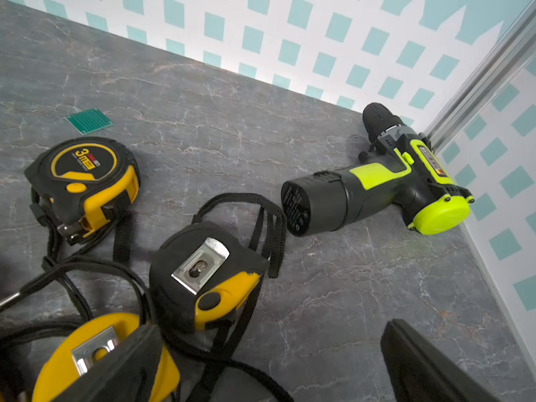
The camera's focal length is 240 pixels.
**Question:** Calculate the gripper-frame translation, excluding approach, that aligns the gripper with the green board seen at [90, 120].
**Answer:** 0.183 metres left / 0.053 metres up

**Question:** How far forward of the tool tip is the green board seen at [90, 120], along the tool axis?
**Answer:** roughly 0.186 metres

